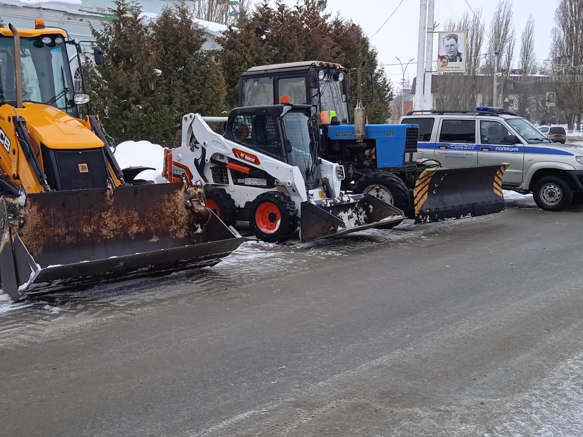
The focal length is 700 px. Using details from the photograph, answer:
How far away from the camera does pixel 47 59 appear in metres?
8.59

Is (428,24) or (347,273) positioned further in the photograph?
(428,24)

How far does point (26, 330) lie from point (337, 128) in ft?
25.0

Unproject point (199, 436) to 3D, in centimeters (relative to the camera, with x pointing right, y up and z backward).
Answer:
(-52, -122, -402)

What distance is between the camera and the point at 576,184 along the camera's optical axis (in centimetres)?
1426

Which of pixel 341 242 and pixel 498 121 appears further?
pixel 498 121

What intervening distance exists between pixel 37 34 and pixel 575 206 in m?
11.4

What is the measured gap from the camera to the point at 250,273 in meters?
8.24

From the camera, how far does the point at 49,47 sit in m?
8.61

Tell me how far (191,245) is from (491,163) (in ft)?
30.8

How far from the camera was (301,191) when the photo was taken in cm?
1014

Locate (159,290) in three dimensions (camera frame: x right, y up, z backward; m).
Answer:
(-1.38, -0.75, -7.36)

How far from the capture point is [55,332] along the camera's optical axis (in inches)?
230

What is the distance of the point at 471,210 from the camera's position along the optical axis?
479 inches

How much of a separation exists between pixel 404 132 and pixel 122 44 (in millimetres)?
9807

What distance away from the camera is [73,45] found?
29.0ft

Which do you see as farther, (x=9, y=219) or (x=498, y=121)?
(x=498, y=121)

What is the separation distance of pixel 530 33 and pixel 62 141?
6070cm

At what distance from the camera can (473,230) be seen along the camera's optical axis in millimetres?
11982

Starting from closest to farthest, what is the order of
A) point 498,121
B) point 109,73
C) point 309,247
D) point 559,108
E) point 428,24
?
point 309,247 → point 498,121 → point 109,73 → point 428,24 → point 559,108

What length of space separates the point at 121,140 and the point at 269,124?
9.88 meters

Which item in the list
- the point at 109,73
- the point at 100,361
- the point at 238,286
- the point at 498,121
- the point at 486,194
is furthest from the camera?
the point at 109,73

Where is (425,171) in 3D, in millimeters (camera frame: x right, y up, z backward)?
(2188, 768, -11534)
